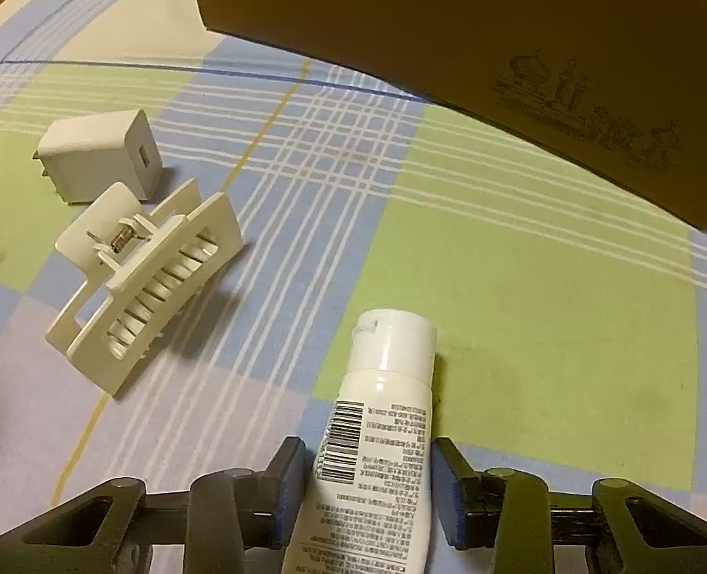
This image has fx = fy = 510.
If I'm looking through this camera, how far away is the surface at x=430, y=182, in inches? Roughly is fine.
9 in

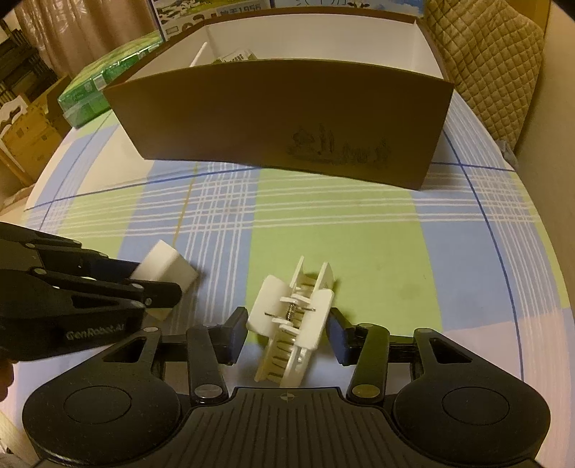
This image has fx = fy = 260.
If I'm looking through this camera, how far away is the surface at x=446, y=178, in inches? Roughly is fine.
9 in

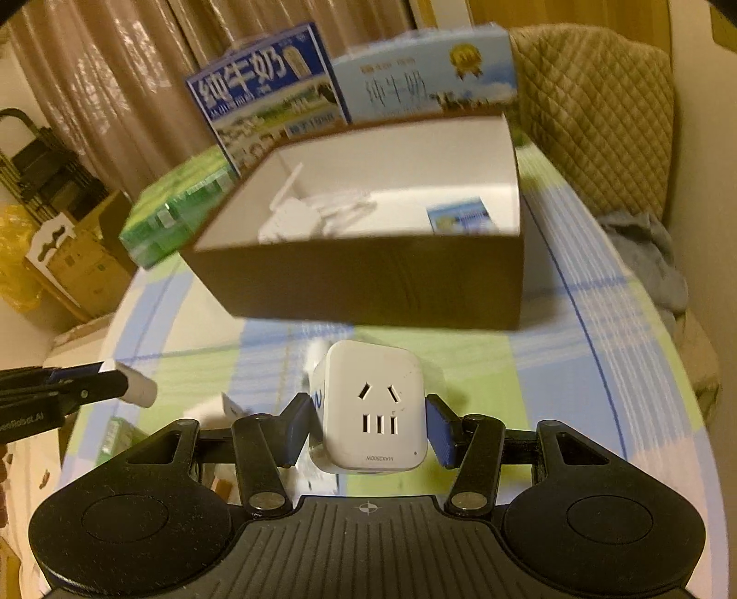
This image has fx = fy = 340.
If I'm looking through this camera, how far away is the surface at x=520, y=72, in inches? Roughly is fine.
17 in

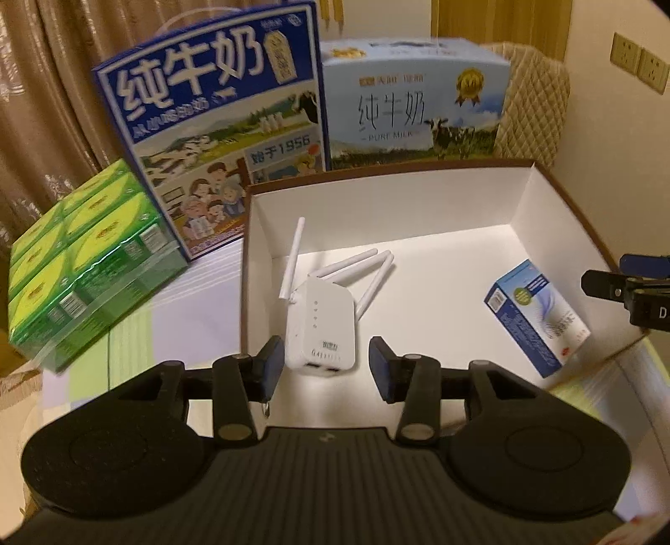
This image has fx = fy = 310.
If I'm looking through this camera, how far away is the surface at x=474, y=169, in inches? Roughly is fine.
11 in

